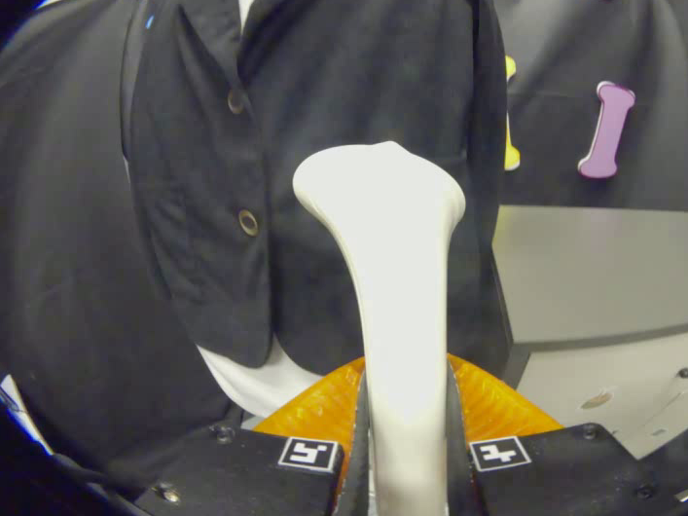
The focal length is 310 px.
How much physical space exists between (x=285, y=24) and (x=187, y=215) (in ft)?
0.675

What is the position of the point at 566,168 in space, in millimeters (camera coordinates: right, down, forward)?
(523, -241, 581)

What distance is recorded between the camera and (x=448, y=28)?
0.175m

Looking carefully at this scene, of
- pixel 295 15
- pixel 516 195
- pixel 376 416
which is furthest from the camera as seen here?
pixel 516 195

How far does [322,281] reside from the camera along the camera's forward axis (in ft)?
0.865

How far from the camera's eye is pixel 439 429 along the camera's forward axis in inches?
3.81

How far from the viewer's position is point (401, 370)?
110 millimetres

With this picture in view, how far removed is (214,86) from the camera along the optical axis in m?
0.211

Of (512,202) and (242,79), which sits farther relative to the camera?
(512,202)

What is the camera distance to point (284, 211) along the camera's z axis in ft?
0.784

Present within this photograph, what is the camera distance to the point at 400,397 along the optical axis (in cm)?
10.5

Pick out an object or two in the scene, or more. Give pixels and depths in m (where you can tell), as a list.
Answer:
- grey-topped cabinet (637, 270)
- white garment steamer (395, 288): 0.122 m
- black jacket (326, 124): 0.213 m

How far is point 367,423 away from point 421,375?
1.19 inches

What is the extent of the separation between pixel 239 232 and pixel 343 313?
0.117 m

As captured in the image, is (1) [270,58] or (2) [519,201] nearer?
(1) [270,58]

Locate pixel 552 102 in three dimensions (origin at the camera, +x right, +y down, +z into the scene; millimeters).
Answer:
(451, -402, 505)

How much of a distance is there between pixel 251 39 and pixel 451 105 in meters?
0.180

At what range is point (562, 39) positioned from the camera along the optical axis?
40.2 cm
